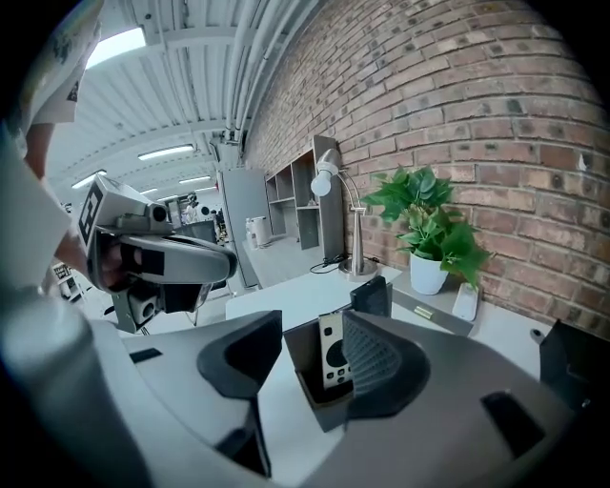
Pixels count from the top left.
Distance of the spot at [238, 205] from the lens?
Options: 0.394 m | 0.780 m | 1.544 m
1.544 m
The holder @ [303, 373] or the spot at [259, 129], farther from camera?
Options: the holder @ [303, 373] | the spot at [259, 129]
the spot at [259, 129]
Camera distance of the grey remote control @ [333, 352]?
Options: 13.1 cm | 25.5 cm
13.1 cm
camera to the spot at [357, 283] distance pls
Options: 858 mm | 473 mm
473 mm
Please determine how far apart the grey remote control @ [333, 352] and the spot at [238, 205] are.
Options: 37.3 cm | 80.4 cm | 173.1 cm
173.1 cm
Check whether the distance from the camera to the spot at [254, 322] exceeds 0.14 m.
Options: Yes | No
No
